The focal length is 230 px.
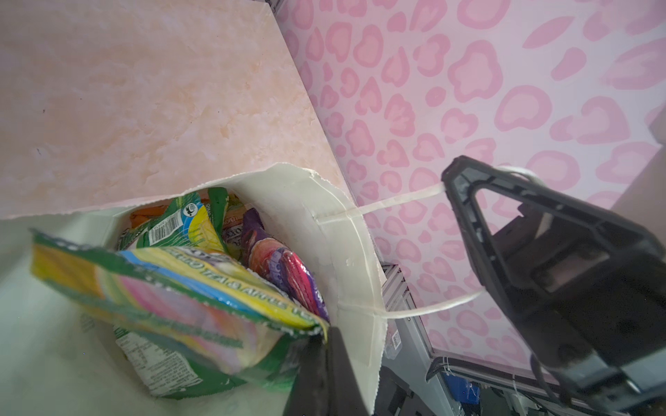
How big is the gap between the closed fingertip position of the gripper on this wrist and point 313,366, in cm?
2.4

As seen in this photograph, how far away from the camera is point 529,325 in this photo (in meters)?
0.117

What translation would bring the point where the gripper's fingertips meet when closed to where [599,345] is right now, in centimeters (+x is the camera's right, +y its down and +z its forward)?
(12.2, 0.6, 0.8)

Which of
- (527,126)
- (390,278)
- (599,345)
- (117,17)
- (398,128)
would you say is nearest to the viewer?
(599,345)

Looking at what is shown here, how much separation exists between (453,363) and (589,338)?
0.696 meters

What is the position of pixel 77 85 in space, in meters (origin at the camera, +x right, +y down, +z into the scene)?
(-0.320, -0.148, 0.301)

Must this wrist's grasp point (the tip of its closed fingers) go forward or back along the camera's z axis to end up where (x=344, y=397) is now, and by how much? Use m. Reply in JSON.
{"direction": "back", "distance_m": 0.034}

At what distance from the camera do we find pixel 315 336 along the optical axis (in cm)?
8.4

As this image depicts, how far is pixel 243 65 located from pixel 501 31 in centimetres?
45.1

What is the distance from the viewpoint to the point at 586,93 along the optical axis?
0.334 meters

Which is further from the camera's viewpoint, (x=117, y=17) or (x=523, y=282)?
(x=117, y=17)

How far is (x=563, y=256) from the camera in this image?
4.58 inches

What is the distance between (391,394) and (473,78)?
511 mm

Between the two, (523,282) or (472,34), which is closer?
(523,282)

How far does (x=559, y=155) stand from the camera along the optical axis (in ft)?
1.240

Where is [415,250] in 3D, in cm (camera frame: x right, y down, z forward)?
(24.5, 10.8, 62.9)

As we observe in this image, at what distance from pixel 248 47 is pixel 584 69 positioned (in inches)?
22.06

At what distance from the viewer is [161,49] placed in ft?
1.226

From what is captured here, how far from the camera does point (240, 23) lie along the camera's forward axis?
47.8 cm

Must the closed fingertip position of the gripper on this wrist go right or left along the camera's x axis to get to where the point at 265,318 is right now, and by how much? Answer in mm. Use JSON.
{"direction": "left", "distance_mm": 20}

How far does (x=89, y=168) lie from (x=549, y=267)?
45.6 cm

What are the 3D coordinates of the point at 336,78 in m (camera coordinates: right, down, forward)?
(0.030, -0.297, 0.570)

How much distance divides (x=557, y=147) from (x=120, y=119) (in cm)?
66.4

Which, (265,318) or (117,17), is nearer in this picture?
(265,318)

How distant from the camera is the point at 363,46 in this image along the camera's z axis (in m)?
0.501

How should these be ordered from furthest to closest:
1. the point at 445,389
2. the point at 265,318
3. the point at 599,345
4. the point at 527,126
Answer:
the point at 445,389 > the point at 527,126 > the point at 599,345 > the point at 265,318

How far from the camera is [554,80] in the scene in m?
0.348
